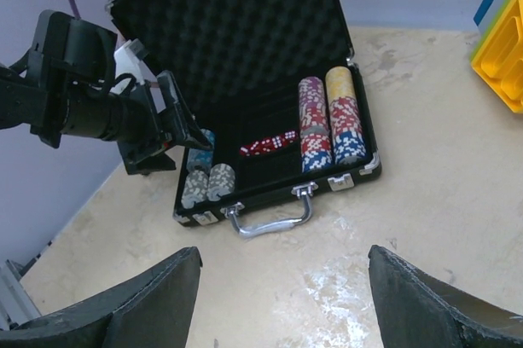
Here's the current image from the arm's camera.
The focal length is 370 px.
How far forward must the end effector still travel before its fingertips draw even with the case at (x=274, y=192) in mm? Return JSON.
Answer: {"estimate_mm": 263}
left or right of the jaws: the case at (x=274, y=192)
Return JSON.
Answer: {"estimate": "left"}
